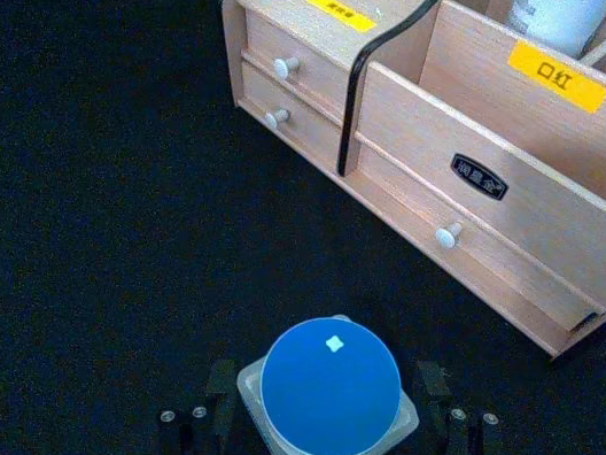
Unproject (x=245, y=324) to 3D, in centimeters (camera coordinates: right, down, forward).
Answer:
(-3.1, 5.2, 24.4)

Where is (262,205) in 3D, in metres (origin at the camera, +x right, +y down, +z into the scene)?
(-0.026, -0.014, 0.291)

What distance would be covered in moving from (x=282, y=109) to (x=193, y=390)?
189 millimetres

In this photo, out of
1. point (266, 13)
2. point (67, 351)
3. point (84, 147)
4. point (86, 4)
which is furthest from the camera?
point (86, 4)

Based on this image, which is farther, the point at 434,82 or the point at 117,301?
the point at 434,82

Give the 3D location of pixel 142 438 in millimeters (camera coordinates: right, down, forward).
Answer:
(-75, 99, 210)

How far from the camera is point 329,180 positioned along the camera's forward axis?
30.4cm

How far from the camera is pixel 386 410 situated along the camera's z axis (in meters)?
0.163

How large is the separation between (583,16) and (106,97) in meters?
0.317

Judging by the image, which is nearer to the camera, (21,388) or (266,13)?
(21,388)

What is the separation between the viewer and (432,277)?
26.3 cm

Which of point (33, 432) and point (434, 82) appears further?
point (434, 82)

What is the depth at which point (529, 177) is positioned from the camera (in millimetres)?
196

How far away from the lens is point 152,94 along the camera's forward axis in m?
0.352

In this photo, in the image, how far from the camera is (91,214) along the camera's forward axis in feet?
0.931

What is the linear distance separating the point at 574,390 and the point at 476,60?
181mm

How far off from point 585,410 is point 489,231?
10.0 centimetres

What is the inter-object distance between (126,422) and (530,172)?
21.8 centimetres

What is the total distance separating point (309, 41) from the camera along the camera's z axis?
0.257 metres

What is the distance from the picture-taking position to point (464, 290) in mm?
258

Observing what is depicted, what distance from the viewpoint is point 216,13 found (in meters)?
0.426

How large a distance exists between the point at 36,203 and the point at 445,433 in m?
0.275

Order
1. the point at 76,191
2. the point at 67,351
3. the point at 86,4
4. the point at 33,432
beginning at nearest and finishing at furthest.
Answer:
the point at 33,432, the point at 67,351, the point at 76,191, the point at 86,4
